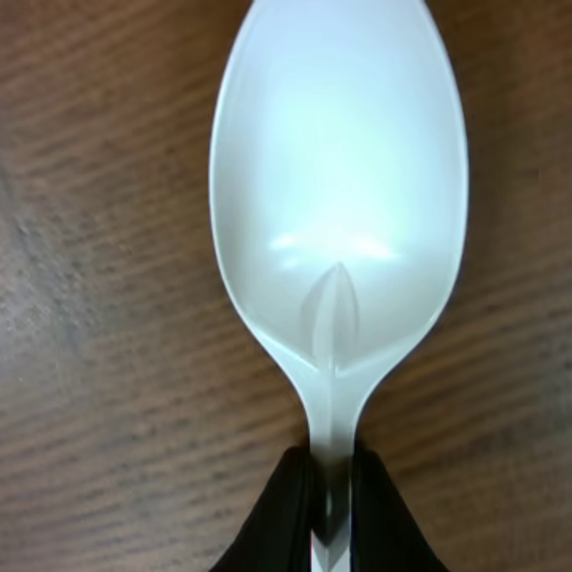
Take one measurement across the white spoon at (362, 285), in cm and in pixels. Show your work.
True size ≈ 3.8 cm
Edge pixels: (226, 285), (452, 285)
Size in the image = 452 − 226 = 226 px
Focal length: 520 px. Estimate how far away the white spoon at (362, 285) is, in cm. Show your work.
Depth = focal length × true size ÷ size in the image = 520 × 3.8 ÷ 226 = 8.7 cm
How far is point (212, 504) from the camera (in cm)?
10.0
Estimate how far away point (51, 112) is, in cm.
8.3
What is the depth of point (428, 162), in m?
0.083
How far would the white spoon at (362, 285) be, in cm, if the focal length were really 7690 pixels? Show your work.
Depth = focal length × true size ÷ size in the image = 7690 × 3.8 ÷ 226 = 129.3 cm
